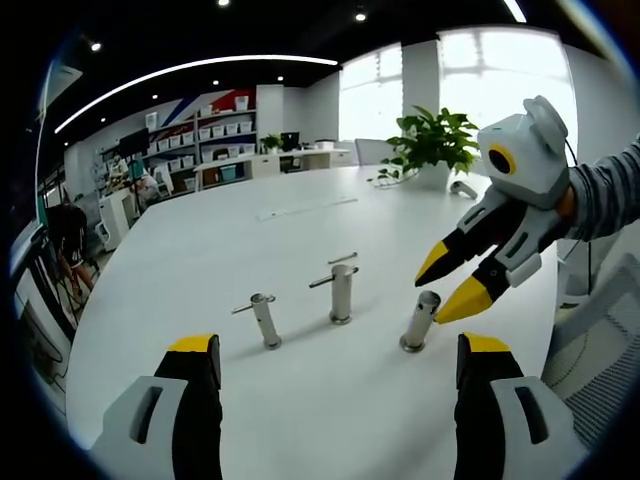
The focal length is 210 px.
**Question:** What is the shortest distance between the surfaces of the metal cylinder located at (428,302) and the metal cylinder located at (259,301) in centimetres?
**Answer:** About 11.8 centimetres.

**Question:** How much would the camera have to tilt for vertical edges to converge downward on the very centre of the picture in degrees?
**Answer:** About 63°.

